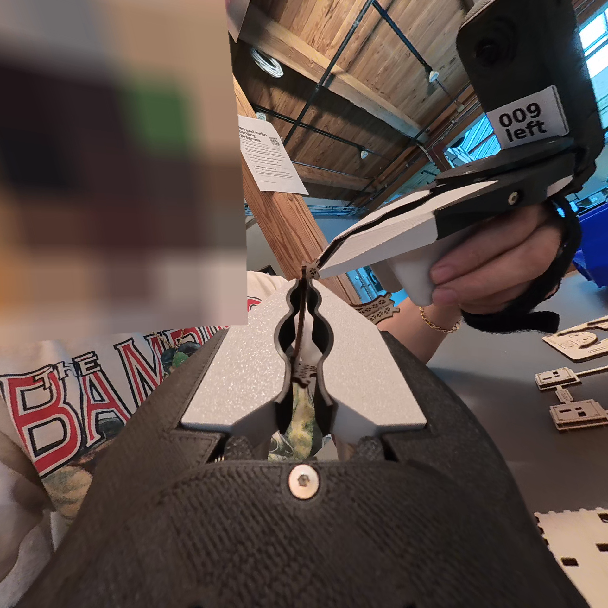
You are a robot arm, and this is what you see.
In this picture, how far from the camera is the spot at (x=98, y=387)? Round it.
10 in

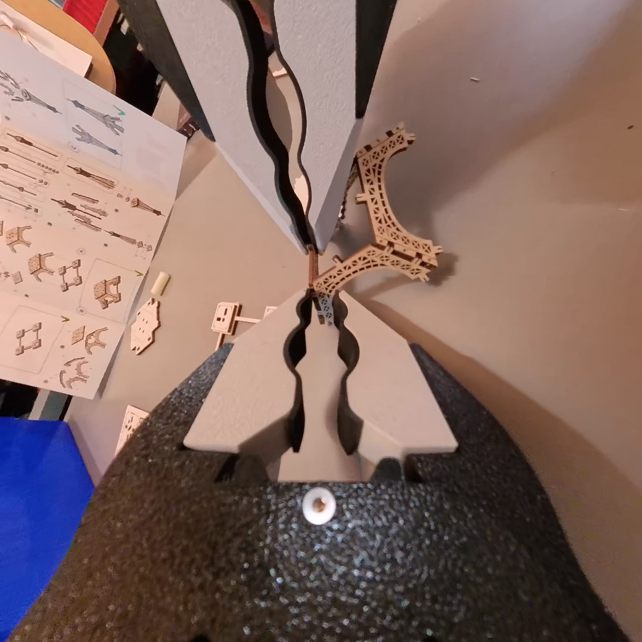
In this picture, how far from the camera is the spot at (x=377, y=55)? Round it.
3 in

